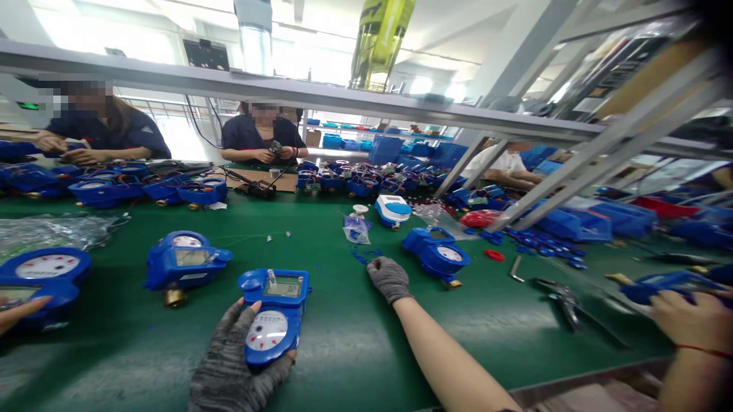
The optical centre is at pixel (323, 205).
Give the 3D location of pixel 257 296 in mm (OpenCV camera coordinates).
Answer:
(-103, 189, 277)

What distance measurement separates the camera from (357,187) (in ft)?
2.661

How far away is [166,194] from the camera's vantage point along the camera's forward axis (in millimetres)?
607

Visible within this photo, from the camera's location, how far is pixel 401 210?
2.005ft

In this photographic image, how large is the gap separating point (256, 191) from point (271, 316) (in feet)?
2.309

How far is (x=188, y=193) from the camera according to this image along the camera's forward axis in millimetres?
600

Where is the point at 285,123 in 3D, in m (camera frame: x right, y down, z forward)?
(-0.232, -0.649, 1.065)

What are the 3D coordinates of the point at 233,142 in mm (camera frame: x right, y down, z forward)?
(-552, -507, 1083)

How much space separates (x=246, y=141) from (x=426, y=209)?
1.138m

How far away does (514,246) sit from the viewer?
67.3 centimetres

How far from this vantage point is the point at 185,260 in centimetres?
33.9

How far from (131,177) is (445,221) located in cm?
123.4

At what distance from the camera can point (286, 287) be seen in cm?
29.7

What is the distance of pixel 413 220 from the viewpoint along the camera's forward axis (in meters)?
0.701

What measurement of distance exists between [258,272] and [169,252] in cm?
18.3

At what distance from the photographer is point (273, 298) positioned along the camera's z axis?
0.273m
